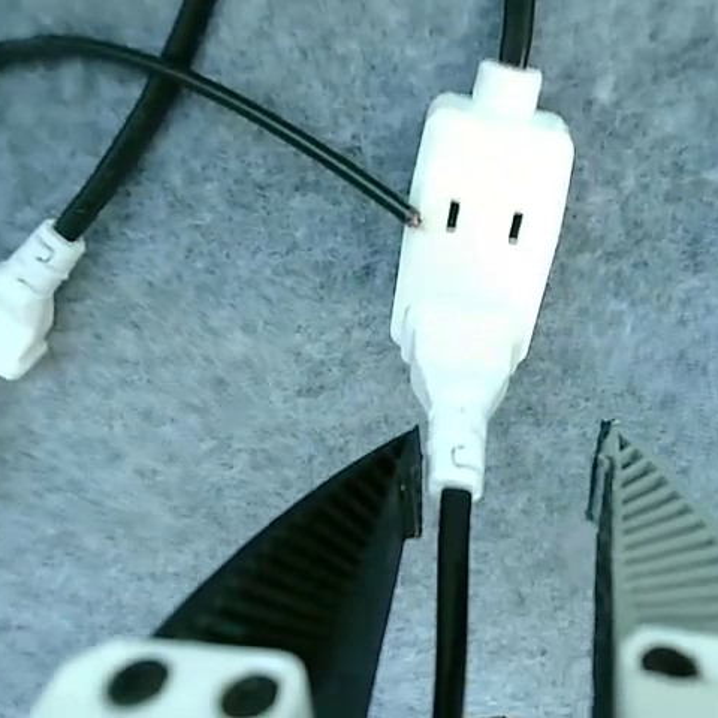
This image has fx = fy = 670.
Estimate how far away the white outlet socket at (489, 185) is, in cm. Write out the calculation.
True span ≈ 4.3 cm
Edge pixels: (466, 305), (513, 68)
Span in the image = √((513 − 466)² + (305 − 68)²) = 242 px
Distance from the camera = focal length × true span / span in the image = 670 × 4.3 / 242 = 11.9 cm
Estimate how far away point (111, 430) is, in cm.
18.5
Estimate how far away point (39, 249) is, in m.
0.145
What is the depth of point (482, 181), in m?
0.122
